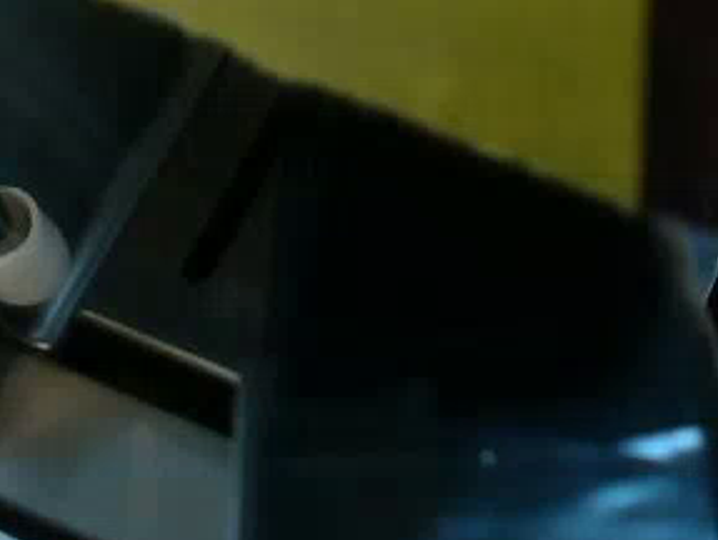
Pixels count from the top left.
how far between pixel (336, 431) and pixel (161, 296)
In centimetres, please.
roughly 16.9cm
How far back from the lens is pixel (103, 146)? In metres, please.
Roughly 0.252m from the viewpoint.
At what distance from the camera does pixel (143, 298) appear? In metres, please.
I'd estimate 0.251m.
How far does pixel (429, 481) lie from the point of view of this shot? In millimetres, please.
Around 84mm.
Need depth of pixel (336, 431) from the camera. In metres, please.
The depth is 0.085m.
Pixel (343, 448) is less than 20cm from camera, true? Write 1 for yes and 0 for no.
1
